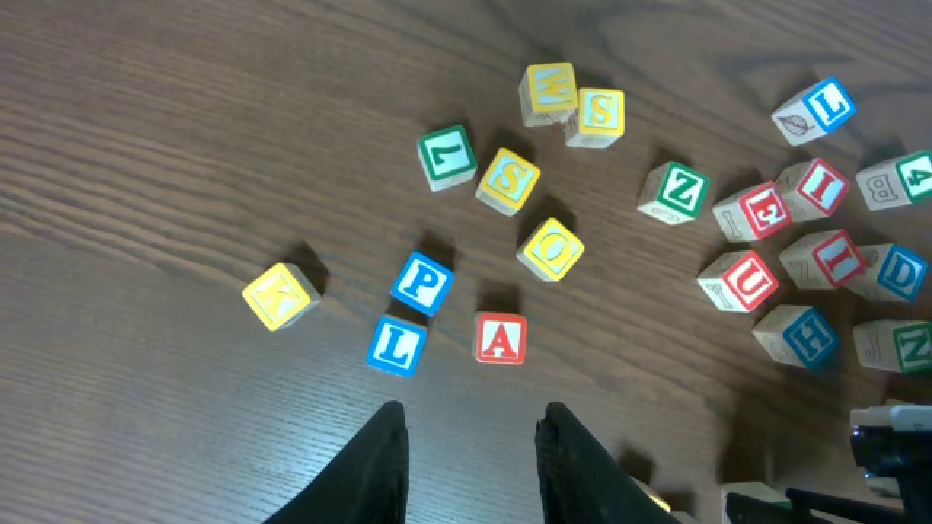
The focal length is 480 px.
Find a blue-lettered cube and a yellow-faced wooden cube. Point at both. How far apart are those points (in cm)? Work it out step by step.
Blue-lettered cube: pixel (423, 286), depth ≈ 28.6 cm
Yellow-faced wooden cube: pixel (280, 297), depth ≈ 27.9 cm
Gap across the image ≈ 8.4 cm
Depth gap = 28.6 − 27.9 = 0.7 cm
Straight-line distance = √(gap across the image² + depth gap²) = √(8.4² + 0.7²) = 8.4 cm
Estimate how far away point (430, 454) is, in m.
0.311
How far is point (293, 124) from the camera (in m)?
0.315
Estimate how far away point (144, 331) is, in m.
0.300
